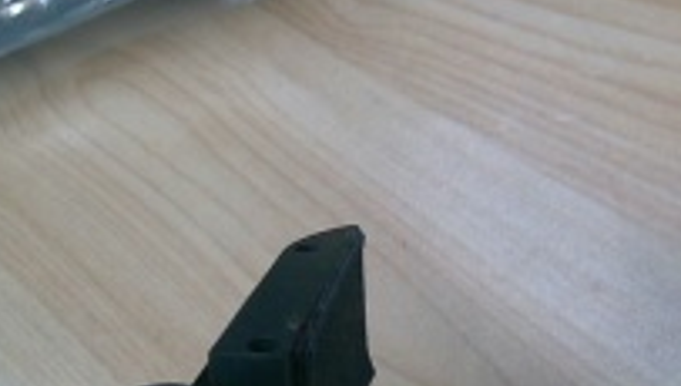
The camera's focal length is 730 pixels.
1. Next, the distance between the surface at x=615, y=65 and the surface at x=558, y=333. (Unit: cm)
7.2 centimetres
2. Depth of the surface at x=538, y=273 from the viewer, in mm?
146 millimetres
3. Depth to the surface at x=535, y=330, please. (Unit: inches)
5.5 inches
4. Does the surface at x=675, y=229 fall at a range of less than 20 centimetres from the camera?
Yes
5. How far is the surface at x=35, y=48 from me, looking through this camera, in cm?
22.0 centimetres
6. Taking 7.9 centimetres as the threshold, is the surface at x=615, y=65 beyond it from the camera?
Yes
